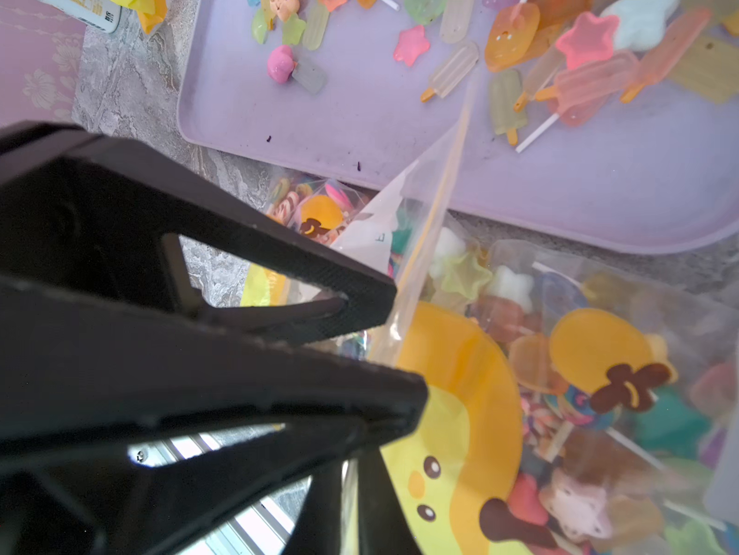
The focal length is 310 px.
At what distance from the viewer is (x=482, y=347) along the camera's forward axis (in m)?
0.126

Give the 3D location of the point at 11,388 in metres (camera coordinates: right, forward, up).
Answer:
(-0.038, 0.030, -0.011)

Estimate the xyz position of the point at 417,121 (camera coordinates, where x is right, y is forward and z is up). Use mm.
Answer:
(27, 183, 85)

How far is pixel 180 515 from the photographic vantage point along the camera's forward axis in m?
0.059

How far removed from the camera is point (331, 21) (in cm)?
21.3

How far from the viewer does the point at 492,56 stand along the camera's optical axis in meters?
0.157

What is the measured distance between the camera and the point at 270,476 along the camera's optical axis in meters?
0.061

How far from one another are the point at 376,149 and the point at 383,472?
6.63 inches

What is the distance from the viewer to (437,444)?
0.417 ft

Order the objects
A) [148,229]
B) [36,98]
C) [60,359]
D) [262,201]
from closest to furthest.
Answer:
[60,359]
[148,229]
[262,201]
[36,98]

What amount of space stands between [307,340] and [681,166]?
6.22 inches

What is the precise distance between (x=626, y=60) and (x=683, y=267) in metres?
0.080

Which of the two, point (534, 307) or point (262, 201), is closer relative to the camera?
point (534, 307)

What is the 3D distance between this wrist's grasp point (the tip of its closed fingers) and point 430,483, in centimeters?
5.2

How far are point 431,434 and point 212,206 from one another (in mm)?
113

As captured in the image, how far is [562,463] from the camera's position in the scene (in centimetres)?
13.5

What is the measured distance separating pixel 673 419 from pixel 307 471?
139 mm

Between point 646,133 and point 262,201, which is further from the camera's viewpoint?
point 262,201

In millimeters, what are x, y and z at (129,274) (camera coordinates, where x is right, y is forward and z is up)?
(-62, 76, 1)

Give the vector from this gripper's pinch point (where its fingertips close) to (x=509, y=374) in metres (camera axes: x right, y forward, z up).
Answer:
(0.059, 0.025, 0.016)

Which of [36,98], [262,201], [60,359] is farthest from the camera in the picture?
[36,98]

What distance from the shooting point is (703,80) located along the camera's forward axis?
0.128 metres

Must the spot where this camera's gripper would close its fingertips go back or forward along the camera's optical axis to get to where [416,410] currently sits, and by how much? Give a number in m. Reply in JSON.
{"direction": "back", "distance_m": 0.033}

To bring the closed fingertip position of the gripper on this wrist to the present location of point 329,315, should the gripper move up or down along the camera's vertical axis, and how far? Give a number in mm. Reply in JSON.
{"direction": "up", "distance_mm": 39}

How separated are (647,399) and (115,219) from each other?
0.157 metres

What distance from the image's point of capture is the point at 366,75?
20.0 centimetres

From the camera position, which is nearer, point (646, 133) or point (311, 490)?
point (311, 490)
